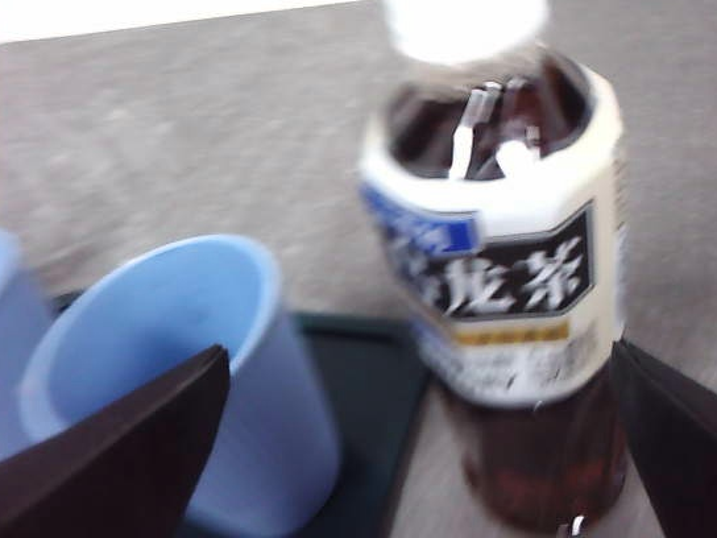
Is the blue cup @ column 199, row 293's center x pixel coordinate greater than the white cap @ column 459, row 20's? no
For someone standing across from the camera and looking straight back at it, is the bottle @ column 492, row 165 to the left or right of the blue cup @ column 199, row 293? left
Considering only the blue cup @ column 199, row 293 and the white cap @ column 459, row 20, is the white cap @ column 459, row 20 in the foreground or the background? the foreground
